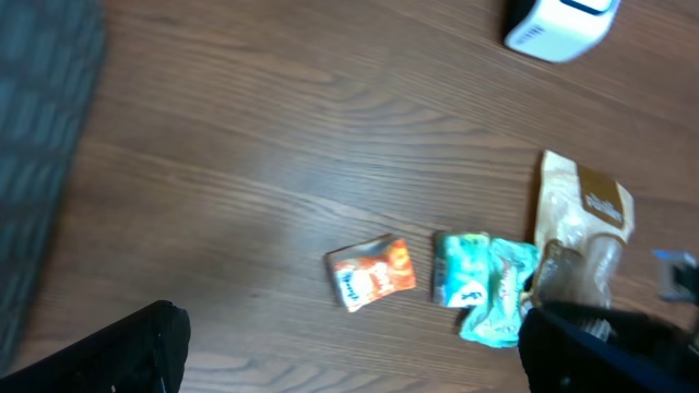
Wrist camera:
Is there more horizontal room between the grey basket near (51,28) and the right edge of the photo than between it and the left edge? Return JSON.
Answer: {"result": "yes"}
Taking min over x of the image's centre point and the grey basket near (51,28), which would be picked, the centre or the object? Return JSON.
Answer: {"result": "the object"}
